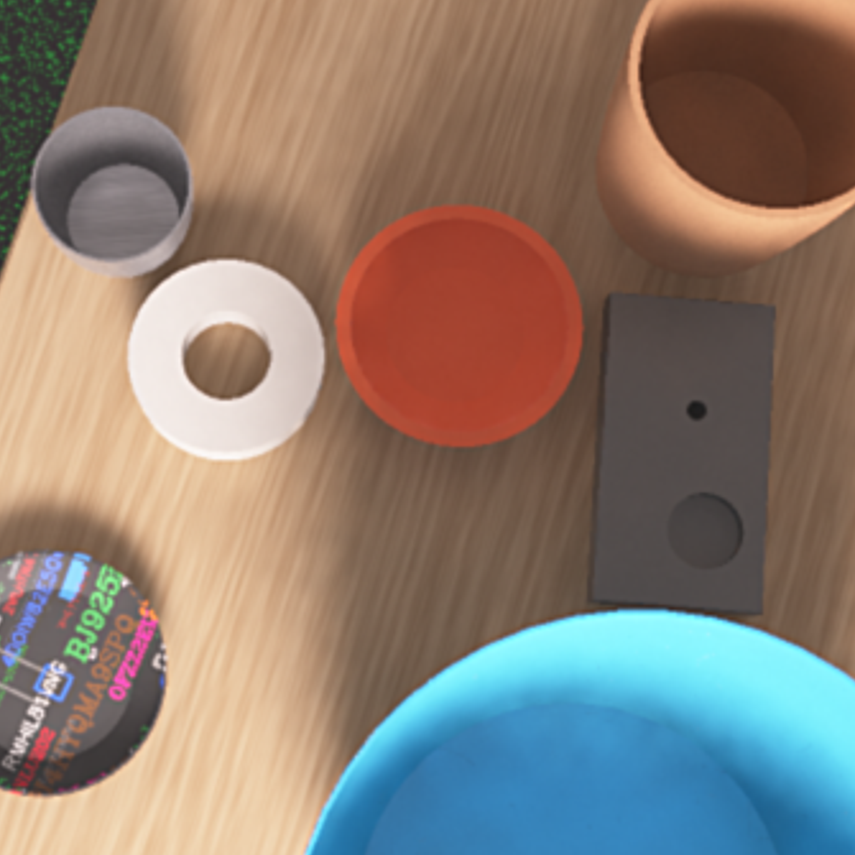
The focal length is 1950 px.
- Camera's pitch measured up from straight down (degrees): 9
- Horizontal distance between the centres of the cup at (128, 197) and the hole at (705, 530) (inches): 9.2
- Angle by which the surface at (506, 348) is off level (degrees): 1
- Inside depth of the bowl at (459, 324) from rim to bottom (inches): 0.7
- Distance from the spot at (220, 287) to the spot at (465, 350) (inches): 3.6
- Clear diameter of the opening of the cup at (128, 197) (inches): 2.1
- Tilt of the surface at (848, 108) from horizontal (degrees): 86
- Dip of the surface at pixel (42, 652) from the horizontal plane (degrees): 0
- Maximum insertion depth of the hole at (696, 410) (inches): 0.5
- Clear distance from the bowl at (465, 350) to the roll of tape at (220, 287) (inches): 0.2
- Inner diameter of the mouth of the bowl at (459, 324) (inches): 3.0
